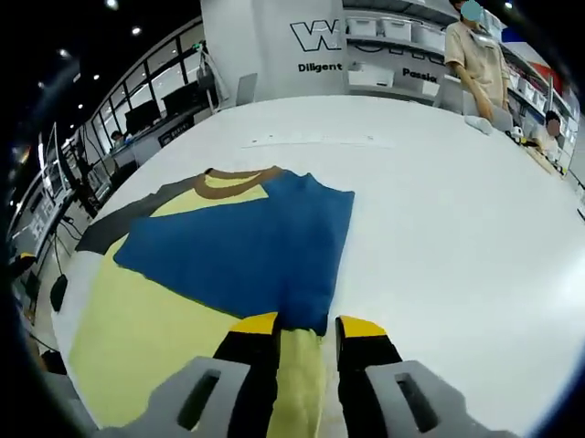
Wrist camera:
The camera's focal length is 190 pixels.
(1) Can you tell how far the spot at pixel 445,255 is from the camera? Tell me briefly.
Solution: About 5.5 inches from the camera.
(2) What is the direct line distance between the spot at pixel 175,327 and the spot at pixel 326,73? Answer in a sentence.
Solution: That's roughly 102.1 inches.
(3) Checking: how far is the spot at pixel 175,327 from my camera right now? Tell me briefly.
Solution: 4.8 inches or so.
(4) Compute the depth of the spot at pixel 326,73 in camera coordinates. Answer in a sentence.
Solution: It's about 69.5 inches away.
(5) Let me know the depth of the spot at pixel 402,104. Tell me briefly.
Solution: Maybe 22.8 inches.
